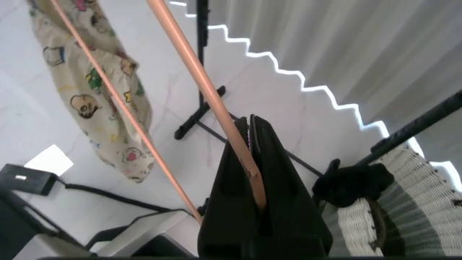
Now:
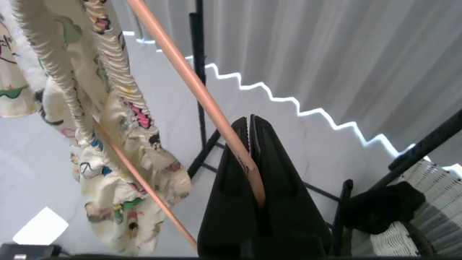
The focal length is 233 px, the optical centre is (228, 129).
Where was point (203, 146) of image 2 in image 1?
[200, 105]
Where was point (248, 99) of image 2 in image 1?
[254, 67]
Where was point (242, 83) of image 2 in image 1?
[250, 50]
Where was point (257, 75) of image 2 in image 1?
[266, 44]
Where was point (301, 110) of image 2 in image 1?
[305, 85]
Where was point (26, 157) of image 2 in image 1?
[32, 93]
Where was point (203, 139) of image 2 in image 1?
[201, 98]
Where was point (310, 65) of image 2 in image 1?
[320, 38]
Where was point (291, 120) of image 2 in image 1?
[294, 94]
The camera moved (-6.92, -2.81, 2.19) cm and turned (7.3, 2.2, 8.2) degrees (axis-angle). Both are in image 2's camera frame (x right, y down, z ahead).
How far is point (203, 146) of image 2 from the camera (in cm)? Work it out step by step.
Match in image 1: (200, 105)
Lens distortion: small
Corrected for the turn = (200, 105) rotated by (-7.3, -2.2, -8.2) degrees = (190, 140)
Shift in x = 190 − 203 = -13 px
Pixels from centre = 190 − 228 = -38 px
Depth = (focal length × move right − pixels from centre × move ahead) ÷ shift = (233 × (-6.92) − (-38) × 2.19) ÷ (-13) = (-1612.36 − (-83.22)) ÷ (-13) = -1529.14 ÷ (-13) = 117.6 cm
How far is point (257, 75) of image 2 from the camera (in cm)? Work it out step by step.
Match in image 1: (266, 44)
Lens distortion: small
Corrected for the turn = (266, 44) rotated by (-7.3, -2.2, -8.2) degrees = (246, 73)
Shift in x = 246 − 257 = -11 px
Pixels from centre = 246 − 228 = 18 px
Depth = (focal length × move right − pixels from centre × move ahead) ÷ shift = (233 × (-6.92) − 18 × 2.19) ÷ (-11) = (-1612.36 − 39.42) ÷ (-11) = -1651.78 ÷ (-11) = 150.2 cm
